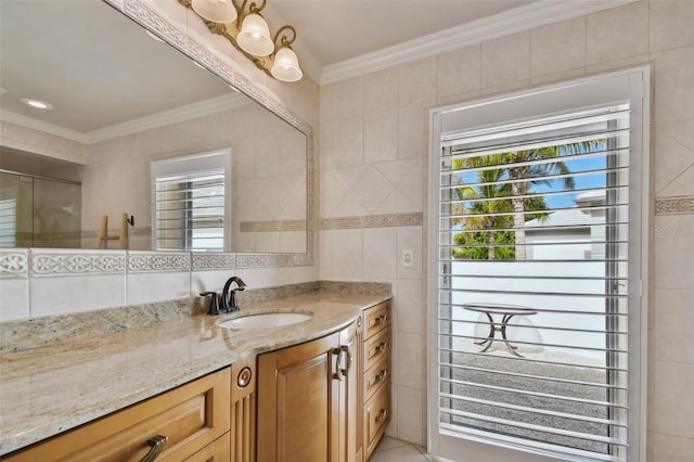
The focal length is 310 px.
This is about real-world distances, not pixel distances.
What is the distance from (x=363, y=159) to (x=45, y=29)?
5.12 ft

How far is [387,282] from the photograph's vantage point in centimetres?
200

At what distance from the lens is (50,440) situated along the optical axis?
0.49 metres

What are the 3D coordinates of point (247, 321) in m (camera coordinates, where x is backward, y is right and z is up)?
(-1.43, -0.45, -0.41)

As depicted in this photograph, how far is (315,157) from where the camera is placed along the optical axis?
223cm

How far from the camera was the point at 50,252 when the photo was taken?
2.93 ft

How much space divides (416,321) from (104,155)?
67.4 inches

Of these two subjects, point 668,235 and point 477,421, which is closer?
point 668,235

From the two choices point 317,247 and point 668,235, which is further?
point 317,247

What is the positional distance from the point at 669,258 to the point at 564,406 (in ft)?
2.92

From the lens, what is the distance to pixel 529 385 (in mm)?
1666

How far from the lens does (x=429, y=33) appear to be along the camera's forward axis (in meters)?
1.88

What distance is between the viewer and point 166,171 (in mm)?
1262

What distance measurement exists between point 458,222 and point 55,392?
1748 millimetres

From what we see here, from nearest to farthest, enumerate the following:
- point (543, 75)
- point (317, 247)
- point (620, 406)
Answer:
point (620, 406) < point (543, 75) < point (317, 247)

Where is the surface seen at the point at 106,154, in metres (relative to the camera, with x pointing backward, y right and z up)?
(-1.08, -0.82, 0.26)

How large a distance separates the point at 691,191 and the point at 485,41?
1.25m

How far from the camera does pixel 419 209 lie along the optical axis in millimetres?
1932

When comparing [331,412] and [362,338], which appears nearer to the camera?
[331,412]

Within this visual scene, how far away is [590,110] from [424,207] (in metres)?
0.93

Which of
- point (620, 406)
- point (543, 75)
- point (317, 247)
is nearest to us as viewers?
point (620, 406)

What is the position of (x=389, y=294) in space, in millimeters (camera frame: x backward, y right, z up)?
(-1976, 269, -399)

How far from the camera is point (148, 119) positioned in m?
1.20
